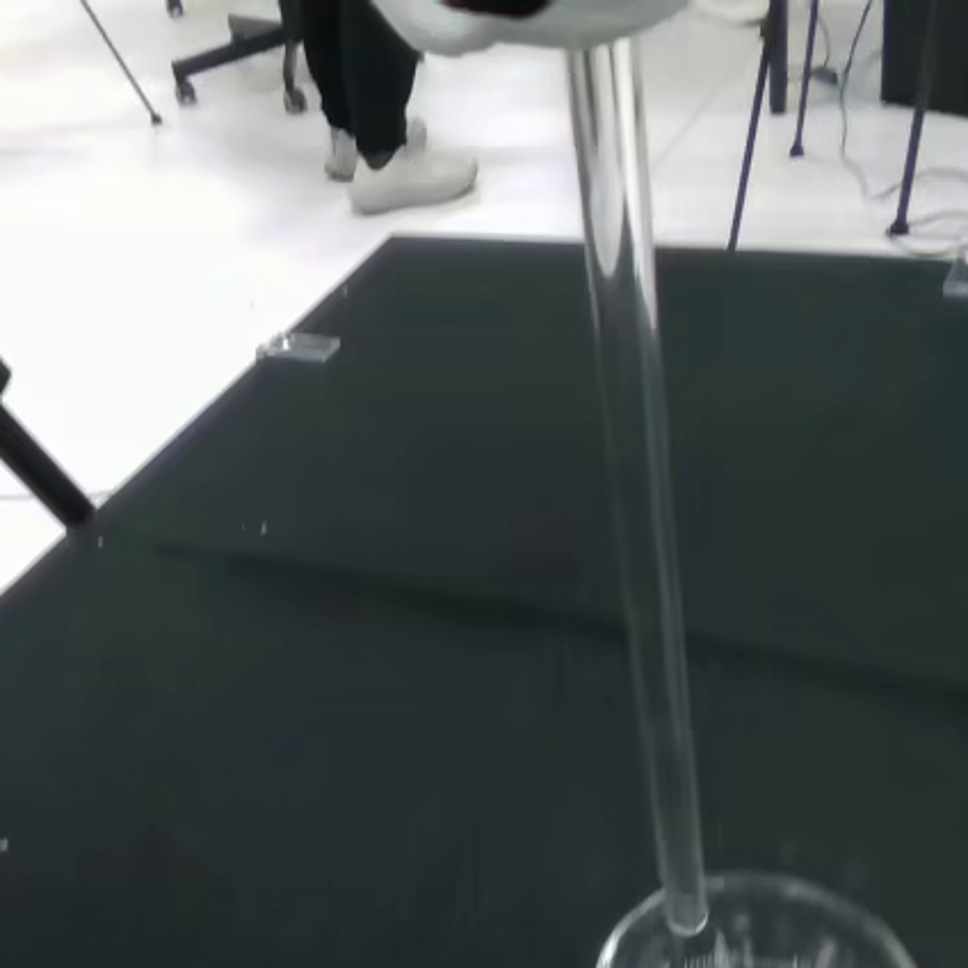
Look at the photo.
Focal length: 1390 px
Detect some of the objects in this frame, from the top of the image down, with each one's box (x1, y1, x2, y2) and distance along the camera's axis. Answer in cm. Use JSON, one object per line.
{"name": "office chair base", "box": [171, 2, 308, 114], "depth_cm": 381.3}
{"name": "white shoe", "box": [324, 119, 427, 183], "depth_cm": 308.8}
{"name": "white shoe", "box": [349, 146, 477, 215], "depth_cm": 290.5}
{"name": "clear tape piece", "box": [258, 331, 340, 363], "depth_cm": 80.6}

